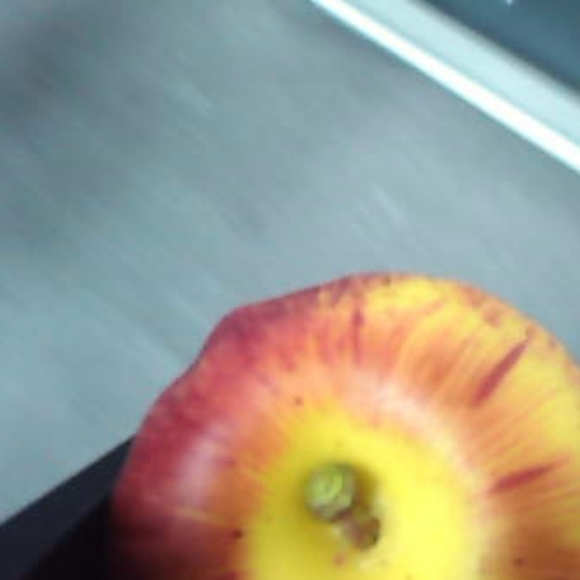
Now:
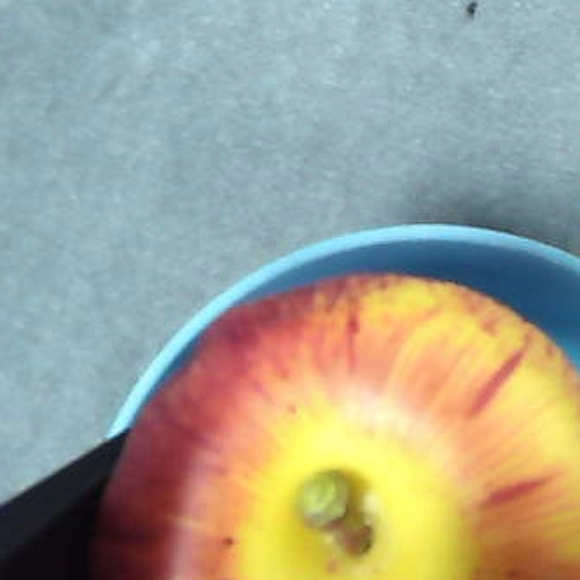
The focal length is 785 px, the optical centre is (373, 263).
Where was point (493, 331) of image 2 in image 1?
moved
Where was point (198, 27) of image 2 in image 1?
hidden
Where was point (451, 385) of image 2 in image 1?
moved
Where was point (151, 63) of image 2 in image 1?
hidden
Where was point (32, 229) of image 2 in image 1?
hidden
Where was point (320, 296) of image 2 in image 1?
moved
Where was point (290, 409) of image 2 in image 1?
moved
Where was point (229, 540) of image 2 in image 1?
moved
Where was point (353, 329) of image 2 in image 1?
moved
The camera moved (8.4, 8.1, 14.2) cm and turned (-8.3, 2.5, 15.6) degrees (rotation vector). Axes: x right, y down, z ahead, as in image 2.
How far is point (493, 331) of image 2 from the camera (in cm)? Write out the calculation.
In image 1: it moved, so can't triangulate
Depth by eye ≈ 9.1 cm
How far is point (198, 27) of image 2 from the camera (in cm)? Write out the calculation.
In image 1: hidden, so can't triangulate
Depth by eye ≈ 21.2 cm
